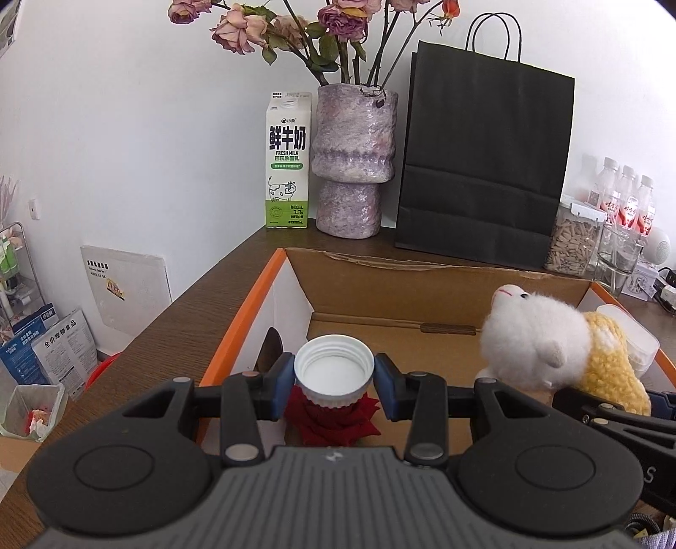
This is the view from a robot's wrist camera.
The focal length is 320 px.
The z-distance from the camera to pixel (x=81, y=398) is 0.180 metres.
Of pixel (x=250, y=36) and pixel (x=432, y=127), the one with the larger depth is pixel (x=432, y=127).
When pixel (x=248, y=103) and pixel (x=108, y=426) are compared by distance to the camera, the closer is pixel (x=108, y=426).
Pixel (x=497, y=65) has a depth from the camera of 0.340 metres.
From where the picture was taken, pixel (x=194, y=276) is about 0.760 metres away.
